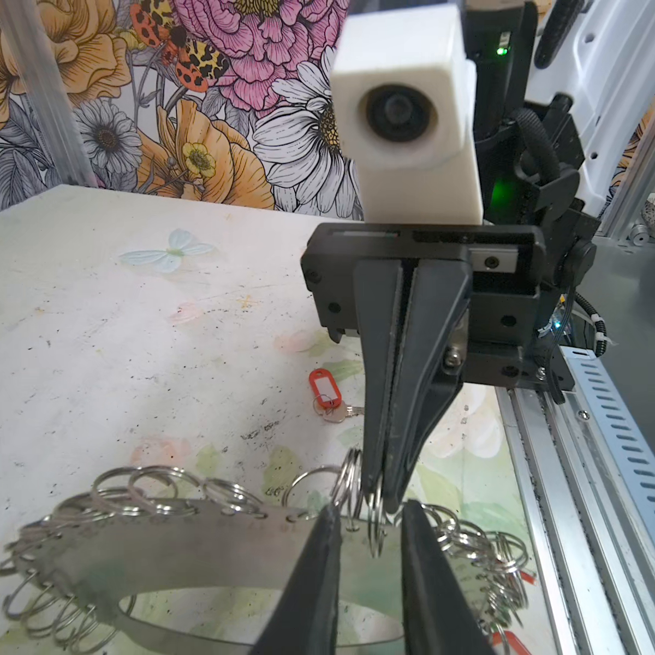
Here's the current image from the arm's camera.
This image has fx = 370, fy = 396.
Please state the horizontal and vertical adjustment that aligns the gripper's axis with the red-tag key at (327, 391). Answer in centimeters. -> left 3.9 cm; down 12.8 cm
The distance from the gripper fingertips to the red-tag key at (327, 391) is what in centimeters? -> 25.7 cm
